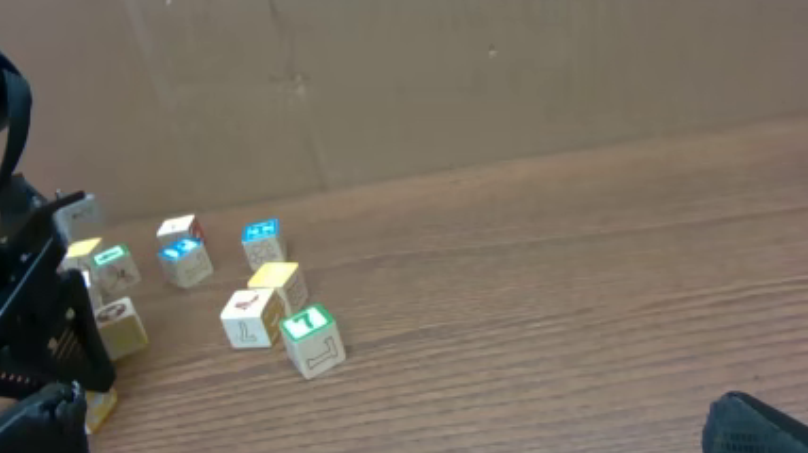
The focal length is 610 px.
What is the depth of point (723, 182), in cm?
50.6
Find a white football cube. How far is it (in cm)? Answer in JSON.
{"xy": [182, 227], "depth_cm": 56.4}
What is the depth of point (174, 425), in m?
0.375
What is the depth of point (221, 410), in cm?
37.9
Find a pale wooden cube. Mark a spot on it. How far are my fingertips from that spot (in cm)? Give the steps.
Where the fingertips would meet: at (412, 422), depth ≈ 9.5 cm
Pale wooden cube: at (253, 312), depth ≈ 41.6 cm
Forward = object depth - fingertip depth = 41.6 - 9.5 = 32.1 cm
Right of the fingertips ≈ -10.8 cm
Down from the fingertips ≈ 4.3 cm
Distance = sqrt(forward^2 + right^2 + down^2) = sqrt(32.1^2 + (-10.8)^2 + 4.3^2) = 34.1 cm
